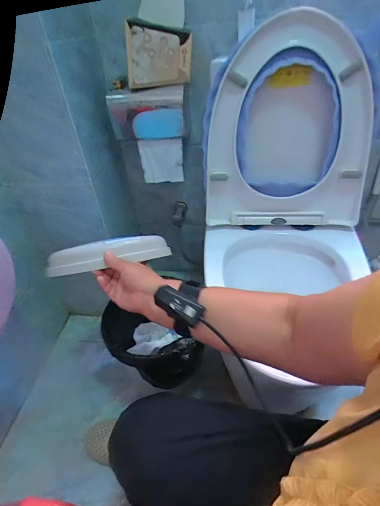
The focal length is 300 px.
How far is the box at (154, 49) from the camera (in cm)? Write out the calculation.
Edges: (137, 18), (137, 90)
Physical size ≈ 18.2 cm
Size in pixels = 90 - 18 = 72 px
Depth = focal length × physical size / size in pixels = 300 × 18.2 / 72 = 75.8 cm
